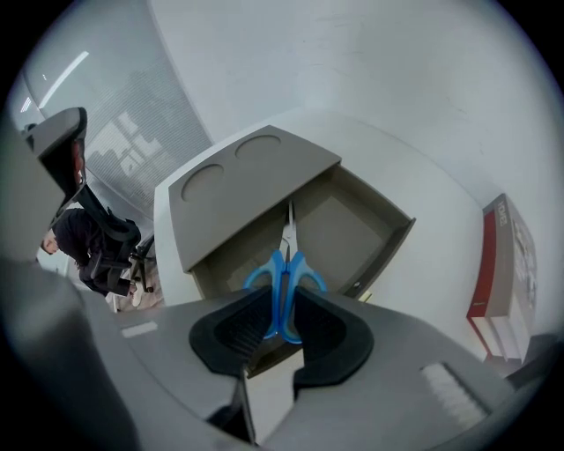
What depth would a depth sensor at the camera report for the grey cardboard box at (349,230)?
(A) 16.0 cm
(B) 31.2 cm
A
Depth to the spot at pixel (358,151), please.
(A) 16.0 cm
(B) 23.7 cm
B
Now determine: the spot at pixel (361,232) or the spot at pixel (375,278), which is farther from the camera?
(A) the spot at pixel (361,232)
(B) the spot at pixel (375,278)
A
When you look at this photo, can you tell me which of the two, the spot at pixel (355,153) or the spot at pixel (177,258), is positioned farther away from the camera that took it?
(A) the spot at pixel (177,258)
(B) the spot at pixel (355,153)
B
